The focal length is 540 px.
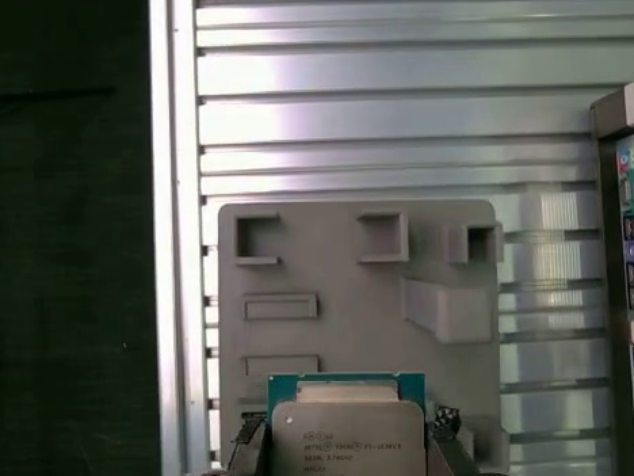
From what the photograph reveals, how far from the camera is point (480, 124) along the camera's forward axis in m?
0.43

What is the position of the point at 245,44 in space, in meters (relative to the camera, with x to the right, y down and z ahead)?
(-0.057, -0.156, 0.430)

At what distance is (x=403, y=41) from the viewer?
0.43 metres

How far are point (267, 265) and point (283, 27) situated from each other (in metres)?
0.19

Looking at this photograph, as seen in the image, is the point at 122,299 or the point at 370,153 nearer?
the point at 370,153

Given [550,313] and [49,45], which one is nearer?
[550,313]

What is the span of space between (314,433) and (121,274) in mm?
1187

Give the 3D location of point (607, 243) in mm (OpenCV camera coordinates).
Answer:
(226, 4, 416)

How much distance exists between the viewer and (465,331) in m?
0.28

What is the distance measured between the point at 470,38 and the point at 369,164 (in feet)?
0.44

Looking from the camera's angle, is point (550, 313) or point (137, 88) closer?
point (550, 313)

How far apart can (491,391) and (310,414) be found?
1.028ft

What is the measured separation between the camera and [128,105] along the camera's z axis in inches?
49.36

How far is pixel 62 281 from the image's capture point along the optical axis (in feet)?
4.08

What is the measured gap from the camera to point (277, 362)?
1.327 feet

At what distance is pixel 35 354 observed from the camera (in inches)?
48.61

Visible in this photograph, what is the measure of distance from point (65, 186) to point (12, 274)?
0.784 feet

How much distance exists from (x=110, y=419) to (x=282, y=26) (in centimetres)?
108.9

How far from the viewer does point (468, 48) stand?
435mm

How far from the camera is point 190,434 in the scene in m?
0.42

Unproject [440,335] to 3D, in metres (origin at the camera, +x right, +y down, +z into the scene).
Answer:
(0.065, 0.051, 0.284)
